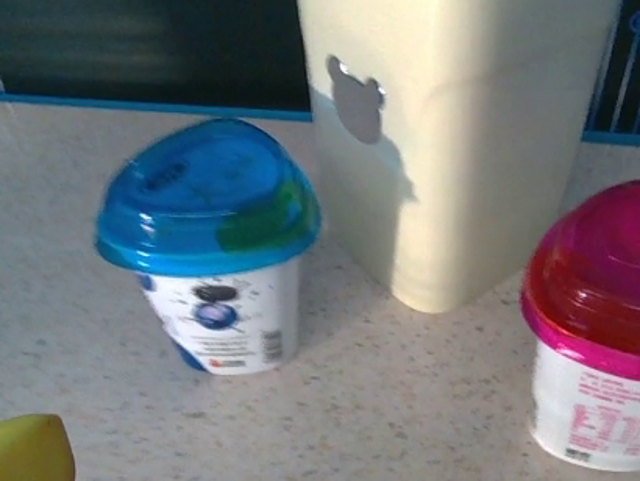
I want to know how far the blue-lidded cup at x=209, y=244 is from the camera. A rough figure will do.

approx. 255 mm

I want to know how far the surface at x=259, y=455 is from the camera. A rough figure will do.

approx. 293 mm

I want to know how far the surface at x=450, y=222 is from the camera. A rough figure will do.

approx. 302 mm

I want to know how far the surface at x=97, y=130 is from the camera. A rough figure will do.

approx. 526 mm

